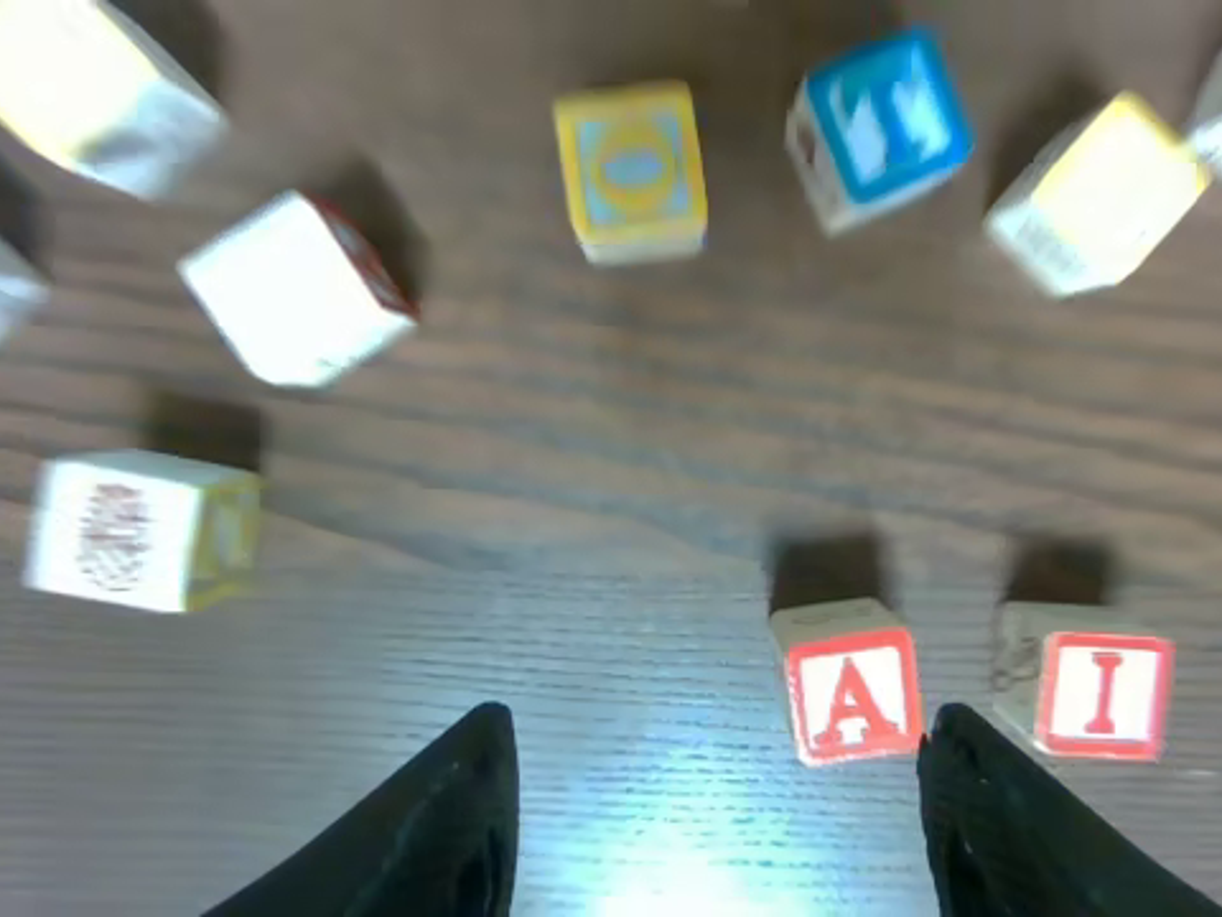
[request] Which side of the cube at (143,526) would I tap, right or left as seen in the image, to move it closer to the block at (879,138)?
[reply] Left
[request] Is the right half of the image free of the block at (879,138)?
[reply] No
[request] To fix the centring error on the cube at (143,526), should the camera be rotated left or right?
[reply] Left
